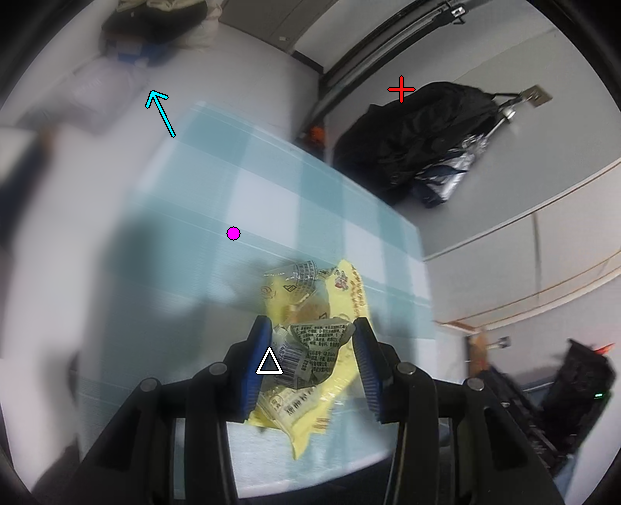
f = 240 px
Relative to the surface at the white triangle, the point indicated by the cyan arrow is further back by 49.7 cm.
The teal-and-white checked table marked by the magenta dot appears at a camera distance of 19.0 cm.
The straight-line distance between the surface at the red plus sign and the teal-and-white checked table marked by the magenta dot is 89.4 cm.
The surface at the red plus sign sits 67.4 cm from the camera.
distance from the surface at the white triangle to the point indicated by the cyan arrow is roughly 106.5 cm
